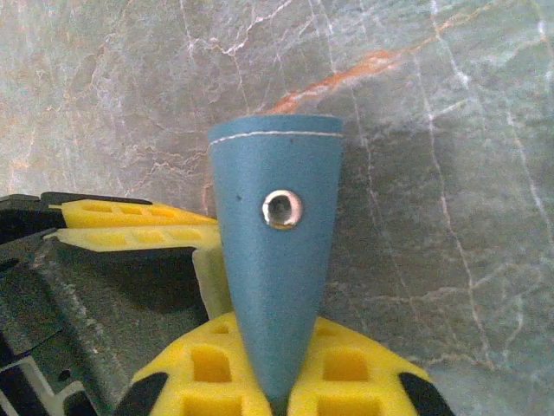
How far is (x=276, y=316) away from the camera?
6.1 cm

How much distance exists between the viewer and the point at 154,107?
166 millimetres

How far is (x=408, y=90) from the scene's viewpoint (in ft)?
0.285

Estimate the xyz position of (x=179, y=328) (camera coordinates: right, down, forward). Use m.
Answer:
(-0.028, 0.034, 0.094)

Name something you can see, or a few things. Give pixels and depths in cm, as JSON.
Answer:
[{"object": "teal card holder", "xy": [275, 261], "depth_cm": 6.1}, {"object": "snap stud", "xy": [283, 209], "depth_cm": 6.0}]

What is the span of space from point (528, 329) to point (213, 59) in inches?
5.21

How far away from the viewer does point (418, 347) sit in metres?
0.097

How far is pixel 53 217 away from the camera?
11.0cm

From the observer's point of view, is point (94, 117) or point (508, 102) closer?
point (508, 102)

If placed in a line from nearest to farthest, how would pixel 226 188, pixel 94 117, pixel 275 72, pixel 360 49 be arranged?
pixel 226 188
pixel 360 49
pixel 275 72
pixel 94 117

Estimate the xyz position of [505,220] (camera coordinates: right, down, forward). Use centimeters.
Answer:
(5.2, 0.4, 7.7)

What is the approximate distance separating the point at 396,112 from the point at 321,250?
48 millimetres

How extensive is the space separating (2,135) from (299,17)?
435mm

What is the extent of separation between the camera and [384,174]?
9.5cm

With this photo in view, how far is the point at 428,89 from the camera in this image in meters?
0.084

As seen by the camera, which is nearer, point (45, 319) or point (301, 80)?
point (45, 319)

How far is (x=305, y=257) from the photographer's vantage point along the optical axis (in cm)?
6.2

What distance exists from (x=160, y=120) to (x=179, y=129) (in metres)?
0.016
